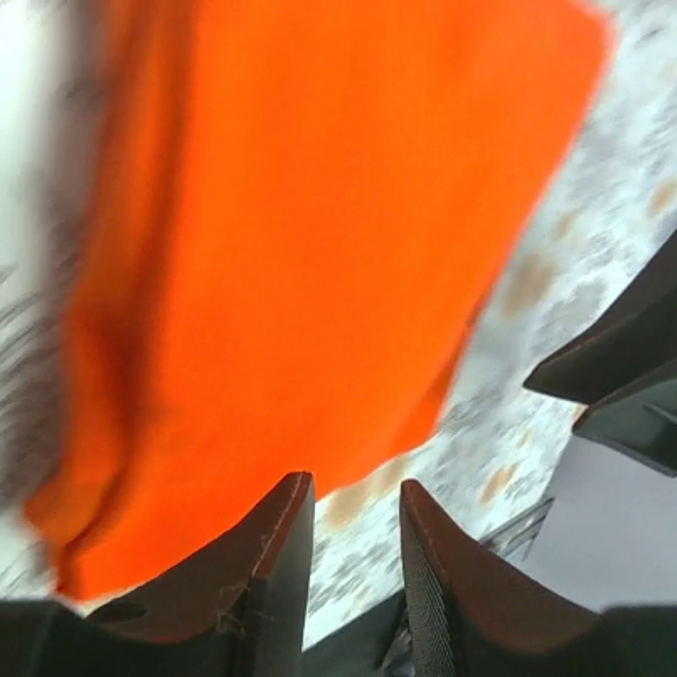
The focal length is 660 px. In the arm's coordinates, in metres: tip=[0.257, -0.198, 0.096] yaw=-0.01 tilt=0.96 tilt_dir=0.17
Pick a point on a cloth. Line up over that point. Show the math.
Cloth: at (324, 169)
Spot straight below the gripper: (165, 386)
Offset right in the image ≈ 0.063 m
Offset up in the image ≈ 0.041 m
Image right, in the arm's axes = (cos(yaw), sin(yaw)) = (cos(-0.01), sin(-0.01)) = (1.000, -0.010)
Image up, in the arm's axes = (-sin(yaw), cos(yaw)) = (0.010, 1.000)
Move = offset right × image right + offset up × image up = 0.063 × (1.000, -0.010) + 0.041 × (0.010, 1.000) = (0.063, 0.040) m
Goal = tip + move = (0.257, -0.198) + (0.063, 0.040) = (0.320, -0.158) m
Length of the move = √(0.063² + 0.040²) = 0.075 m
Lined up already (within 0.02 m)? 0.075 ≥ 0.02, so no
